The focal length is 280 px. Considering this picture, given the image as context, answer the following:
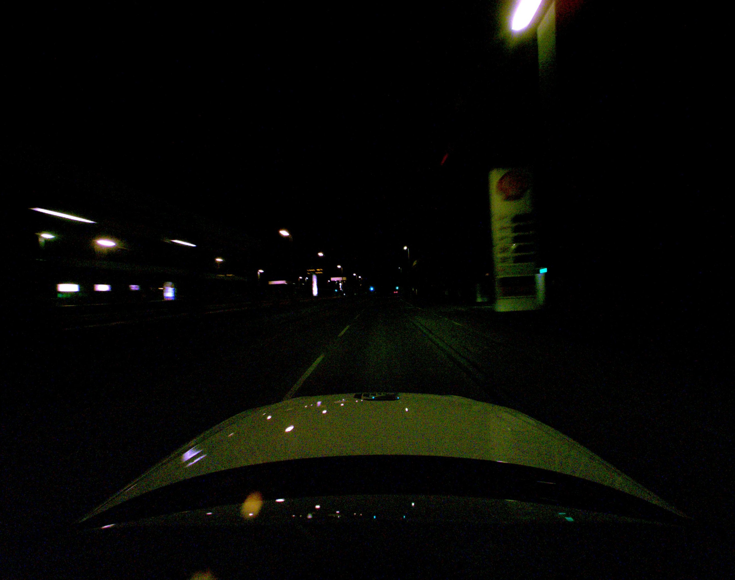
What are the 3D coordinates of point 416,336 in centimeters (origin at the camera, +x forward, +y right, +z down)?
(898, 144, 154)

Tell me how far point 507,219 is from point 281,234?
1181 cm

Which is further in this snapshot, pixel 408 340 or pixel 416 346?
pixel 408 340

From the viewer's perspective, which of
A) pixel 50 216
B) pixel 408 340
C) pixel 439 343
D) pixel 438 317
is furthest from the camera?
pixel 438 317

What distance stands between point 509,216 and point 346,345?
8.42 meters

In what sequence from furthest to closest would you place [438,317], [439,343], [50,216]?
[438,317]
[439,343]
[50,216]

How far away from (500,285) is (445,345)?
225 inches

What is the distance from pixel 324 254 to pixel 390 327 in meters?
17.2

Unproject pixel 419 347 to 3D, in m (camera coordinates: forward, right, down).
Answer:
(7.22, 1.23, 1.55)

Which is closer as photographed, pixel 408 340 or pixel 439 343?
pixel 439 343

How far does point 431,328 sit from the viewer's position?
9.82m

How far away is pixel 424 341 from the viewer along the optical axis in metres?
7.97

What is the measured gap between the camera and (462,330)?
28.9ft

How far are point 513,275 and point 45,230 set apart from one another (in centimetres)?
1281

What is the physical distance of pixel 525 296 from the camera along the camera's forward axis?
11168 mm

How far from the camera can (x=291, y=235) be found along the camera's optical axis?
16200 mm

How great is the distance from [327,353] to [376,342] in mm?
1836

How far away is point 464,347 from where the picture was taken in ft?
21.0

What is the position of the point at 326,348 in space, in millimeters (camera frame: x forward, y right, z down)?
(7540, -1256, 1619)

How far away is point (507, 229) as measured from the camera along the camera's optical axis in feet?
36.7

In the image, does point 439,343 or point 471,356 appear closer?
point 471,356

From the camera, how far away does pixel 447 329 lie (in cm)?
909

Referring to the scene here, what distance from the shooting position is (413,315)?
1548 cm
